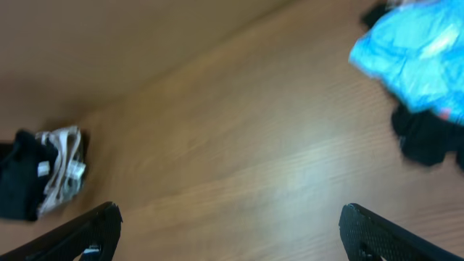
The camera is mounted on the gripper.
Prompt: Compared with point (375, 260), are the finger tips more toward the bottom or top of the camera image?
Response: Top.

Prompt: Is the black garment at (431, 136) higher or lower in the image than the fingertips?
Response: Higher.

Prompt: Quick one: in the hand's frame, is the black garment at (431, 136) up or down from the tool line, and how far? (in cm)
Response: Down: 10.0 centimetres.

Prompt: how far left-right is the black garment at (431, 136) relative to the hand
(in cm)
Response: Right: 33.2 centimetres.

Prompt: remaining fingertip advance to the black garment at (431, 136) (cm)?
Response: Approximately 27.7 centimetres.

